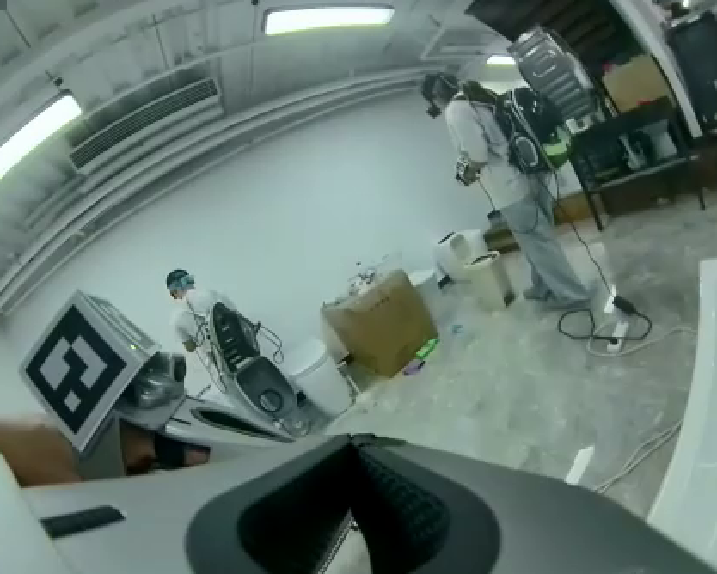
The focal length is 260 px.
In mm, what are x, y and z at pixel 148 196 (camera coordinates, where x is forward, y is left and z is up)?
(1980, 1949, 884)

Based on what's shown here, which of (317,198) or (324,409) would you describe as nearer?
(324,409)

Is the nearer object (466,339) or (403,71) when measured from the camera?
(466,339)

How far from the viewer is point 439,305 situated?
2.333 metres

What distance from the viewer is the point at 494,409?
1.061 metres

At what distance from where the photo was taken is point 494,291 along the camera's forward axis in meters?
1.820

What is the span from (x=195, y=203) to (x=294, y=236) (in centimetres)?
101.8

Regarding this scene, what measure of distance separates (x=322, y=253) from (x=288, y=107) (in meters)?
1.485

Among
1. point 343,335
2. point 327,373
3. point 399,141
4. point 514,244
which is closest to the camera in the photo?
point 327,373

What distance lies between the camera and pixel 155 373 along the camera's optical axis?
0.135 meters

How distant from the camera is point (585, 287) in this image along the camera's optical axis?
129.5 cm

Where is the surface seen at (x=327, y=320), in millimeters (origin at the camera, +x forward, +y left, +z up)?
(2514, 303, -328)

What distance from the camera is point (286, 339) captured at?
7.755ft

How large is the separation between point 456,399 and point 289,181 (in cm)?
240.4

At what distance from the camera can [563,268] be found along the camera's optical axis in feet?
4.223

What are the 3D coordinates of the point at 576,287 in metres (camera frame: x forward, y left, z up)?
(1.299, -1.295, 0.015)

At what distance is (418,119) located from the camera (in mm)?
3171

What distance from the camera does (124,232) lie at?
6.318 ft

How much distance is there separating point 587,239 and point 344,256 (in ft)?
7.436

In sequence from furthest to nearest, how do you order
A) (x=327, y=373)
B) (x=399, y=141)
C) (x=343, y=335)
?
1. (x=399, y=141)
2. (x=343, y=335)
3. (x=327, y=373)

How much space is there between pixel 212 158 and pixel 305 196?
995mm

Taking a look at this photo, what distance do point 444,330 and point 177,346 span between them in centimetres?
235.9

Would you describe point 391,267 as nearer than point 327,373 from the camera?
No
